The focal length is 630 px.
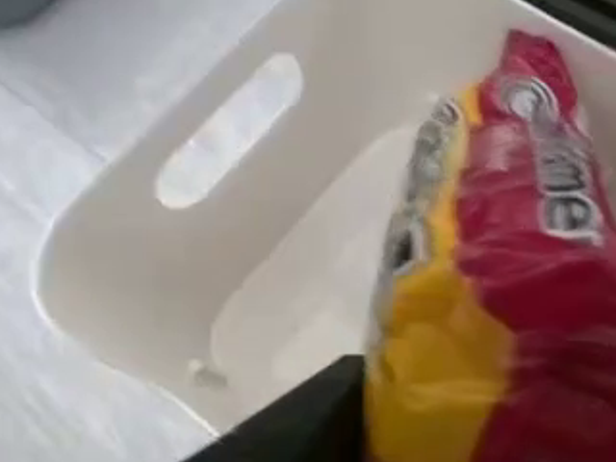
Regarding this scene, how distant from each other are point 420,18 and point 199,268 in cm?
10.7

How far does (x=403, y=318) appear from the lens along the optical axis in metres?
0.079

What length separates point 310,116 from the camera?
0.206 metres

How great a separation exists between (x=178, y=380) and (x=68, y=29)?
177mm

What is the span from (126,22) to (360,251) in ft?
0.530

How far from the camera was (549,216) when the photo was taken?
0.077m

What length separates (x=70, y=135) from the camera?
0.286 meters

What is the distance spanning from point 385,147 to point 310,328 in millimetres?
74

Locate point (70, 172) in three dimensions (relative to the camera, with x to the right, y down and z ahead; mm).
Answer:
(-95, -23, 277)

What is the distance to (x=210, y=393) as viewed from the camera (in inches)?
8.75

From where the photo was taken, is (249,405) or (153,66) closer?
(249,405)

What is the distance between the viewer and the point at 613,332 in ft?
0.229

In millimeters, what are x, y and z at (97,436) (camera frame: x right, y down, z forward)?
(-72, 71, 227)

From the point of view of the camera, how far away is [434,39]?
204 millimetres

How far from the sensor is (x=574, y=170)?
8.6 cm

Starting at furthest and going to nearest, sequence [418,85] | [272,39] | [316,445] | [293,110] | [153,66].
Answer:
[153,66] > [418,85] > [293,110] > [272,39] > [316,445]

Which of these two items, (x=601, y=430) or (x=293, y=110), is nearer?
(x=601, y=430)

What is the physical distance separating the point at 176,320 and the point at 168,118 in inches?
3.10

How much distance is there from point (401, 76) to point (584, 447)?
163 millimetres

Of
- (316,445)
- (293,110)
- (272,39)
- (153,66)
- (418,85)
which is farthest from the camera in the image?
(153,66)

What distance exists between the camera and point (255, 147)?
197 mm

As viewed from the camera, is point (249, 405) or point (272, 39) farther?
point (249, 405)

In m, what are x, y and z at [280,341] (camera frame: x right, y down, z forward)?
(-0.009, 0.039, 0.223)
